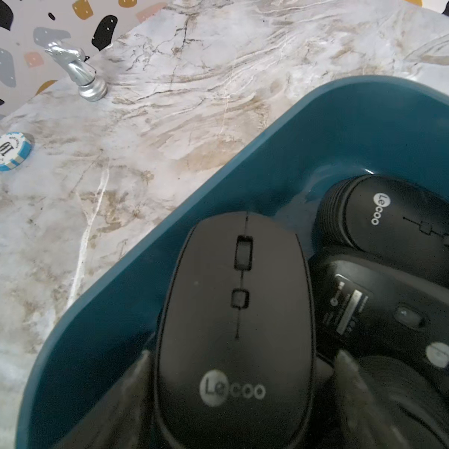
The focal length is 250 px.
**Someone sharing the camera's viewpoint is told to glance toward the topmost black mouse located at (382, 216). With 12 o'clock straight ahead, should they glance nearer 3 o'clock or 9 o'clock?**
3 o'clock

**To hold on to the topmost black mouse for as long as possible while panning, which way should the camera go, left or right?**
right

